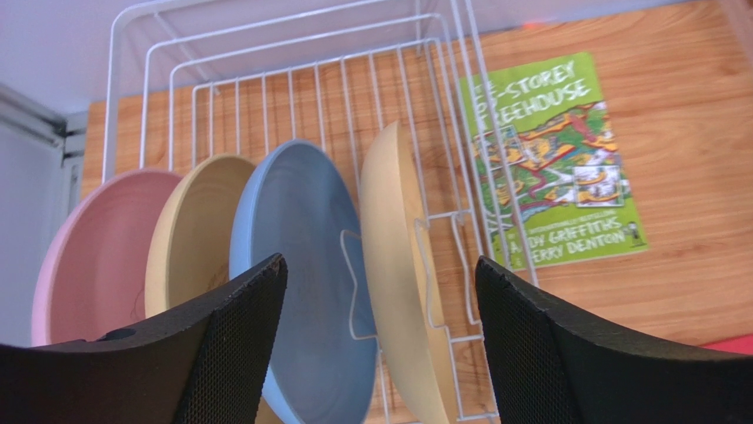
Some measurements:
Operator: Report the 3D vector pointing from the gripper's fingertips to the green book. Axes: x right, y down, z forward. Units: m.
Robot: (0.174, -0.037, 0.193)
